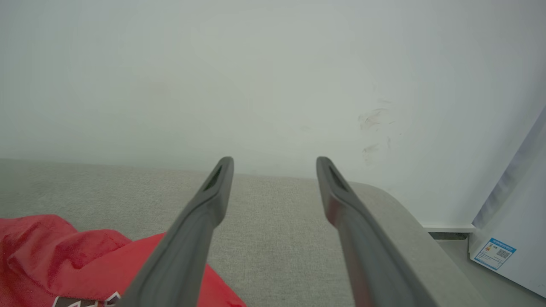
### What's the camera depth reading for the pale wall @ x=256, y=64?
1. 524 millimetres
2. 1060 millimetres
1

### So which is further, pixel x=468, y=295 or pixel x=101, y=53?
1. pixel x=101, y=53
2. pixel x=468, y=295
1

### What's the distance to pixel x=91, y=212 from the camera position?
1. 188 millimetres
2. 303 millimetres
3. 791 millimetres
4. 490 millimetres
2

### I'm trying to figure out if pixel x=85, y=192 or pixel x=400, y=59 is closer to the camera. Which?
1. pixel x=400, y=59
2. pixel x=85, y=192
2

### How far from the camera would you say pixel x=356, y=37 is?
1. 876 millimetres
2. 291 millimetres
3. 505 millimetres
3

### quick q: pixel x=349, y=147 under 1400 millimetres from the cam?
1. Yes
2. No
1

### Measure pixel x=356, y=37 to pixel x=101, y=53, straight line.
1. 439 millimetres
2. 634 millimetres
2

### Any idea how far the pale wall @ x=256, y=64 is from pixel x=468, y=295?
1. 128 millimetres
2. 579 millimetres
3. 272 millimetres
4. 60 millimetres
2

